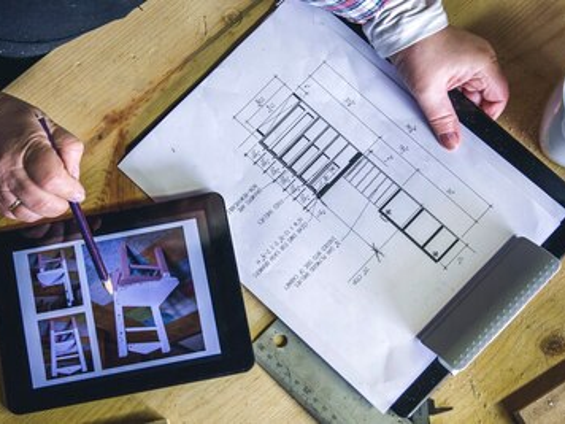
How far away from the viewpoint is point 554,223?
67cm

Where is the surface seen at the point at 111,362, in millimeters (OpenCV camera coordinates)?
(-139, 123, 644)

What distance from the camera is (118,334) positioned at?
0.65m

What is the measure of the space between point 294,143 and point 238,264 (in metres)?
0.11

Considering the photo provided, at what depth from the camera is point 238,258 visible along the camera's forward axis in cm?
66

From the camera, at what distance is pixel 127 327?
2.12 ft

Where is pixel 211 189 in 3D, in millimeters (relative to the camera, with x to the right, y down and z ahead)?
(-60, -19, 671)

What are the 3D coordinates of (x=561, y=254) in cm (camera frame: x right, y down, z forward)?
(23, 4, 67)

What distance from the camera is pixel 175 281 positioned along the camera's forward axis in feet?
2.14

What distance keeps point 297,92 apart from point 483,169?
0.17 meters

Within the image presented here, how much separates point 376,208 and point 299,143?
0.28 feet

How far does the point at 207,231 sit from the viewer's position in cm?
66

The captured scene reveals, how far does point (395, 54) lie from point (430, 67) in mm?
35

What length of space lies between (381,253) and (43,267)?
0.92 feet

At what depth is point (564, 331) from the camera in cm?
68

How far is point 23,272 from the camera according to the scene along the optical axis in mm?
650

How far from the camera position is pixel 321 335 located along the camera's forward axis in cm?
66

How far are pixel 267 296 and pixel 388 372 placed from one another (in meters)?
0.12
